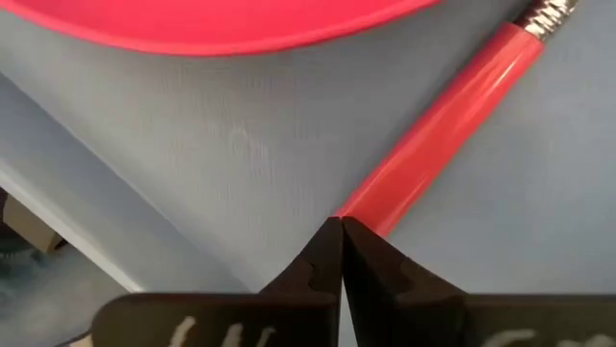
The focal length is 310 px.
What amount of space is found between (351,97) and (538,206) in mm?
73

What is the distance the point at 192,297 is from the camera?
0.116ft

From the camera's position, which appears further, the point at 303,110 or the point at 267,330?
the point at 303,110

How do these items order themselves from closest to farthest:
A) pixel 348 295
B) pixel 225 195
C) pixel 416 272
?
pixel 416 272, pixel 348 295, pixel 225 195

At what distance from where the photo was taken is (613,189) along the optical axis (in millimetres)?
99

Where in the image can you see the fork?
(452, 106)

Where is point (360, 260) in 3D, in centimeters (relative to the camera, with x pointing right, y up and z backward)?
(1.3, -2.1, -7.7)

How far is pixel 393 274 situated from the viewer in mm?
65

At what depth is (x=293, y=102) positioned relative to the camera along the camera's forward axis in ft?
0.338

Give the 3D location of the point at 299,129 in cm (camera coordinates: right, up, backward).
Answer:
(-0.3, 1.5, -10.6)

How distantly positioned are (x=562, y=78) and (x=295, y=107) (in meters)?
0.081

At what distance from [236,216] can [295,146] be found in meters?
0.036

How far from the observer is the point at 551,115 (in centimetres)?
9.5

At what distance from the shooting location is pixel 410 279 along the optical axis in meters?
0.063

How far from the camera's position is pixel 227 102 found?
10.6 centimetres

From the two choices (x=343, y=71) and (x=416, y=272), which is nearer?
(x=416, y=272)

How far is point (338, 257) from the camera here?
0.075 m
